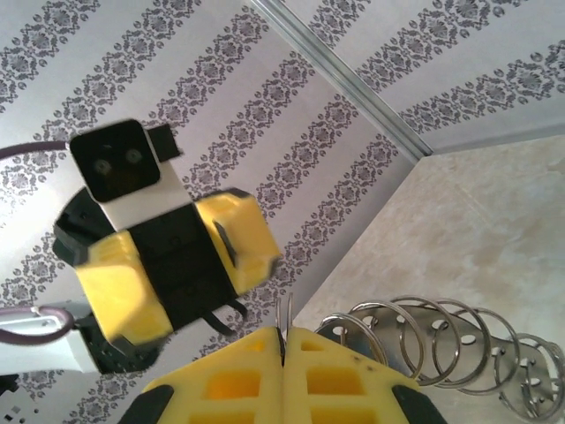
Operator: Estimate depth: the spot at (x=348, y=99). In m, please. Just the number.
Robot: 0.788
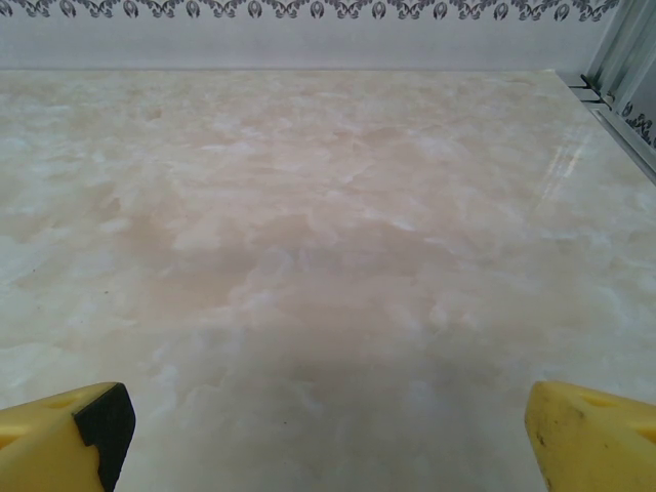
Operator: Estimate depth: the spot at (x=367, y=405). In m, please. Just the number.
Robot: 0.172
